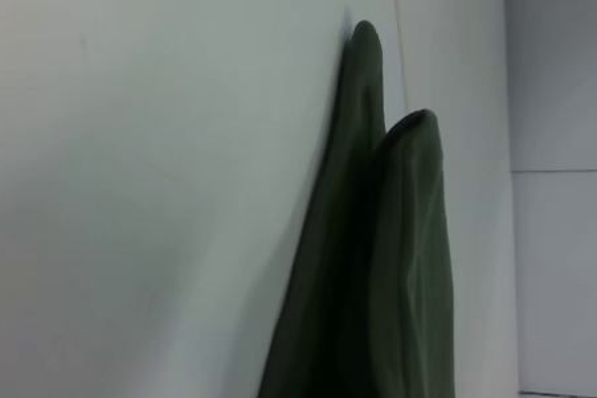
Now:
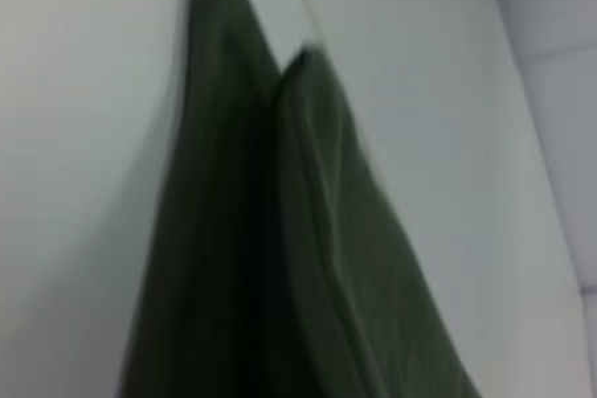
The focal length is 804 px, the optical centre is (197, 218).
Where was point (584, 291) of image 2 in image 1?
[522, 393]
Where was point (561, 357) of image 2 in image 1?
out of view
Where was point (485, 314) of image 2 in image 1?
[458, 383]
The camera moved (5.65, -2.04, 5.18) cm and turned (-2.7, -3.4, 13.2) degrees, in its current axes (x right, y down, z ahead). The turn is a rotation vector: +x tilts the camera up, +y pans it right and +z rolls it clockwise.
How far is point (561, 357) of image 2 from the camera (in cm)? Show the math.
In image 1: out of view, so can't triangulate
Estimated depth ~ 82.6 cm
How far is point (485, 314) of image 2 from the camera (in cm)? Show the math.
In image 1: (458, 383)
Lens distortion: small
With the camera's turn undone = (458, 383) rotated by (2.7, 3.4, -13.2) degrees = (537, 277)
Disparity in x = 537 - 485 = 52 px
Pixels from centre = 537 - 197 = 340 px
Depth = (focal length * move right - pixels from centre * move ahead) / disparity = (804 * 5.65 - 340 * 5.18) / 52 = (4542.6 - 1761.2) / 52 = 2781.4 / 52 = 53.5 cm
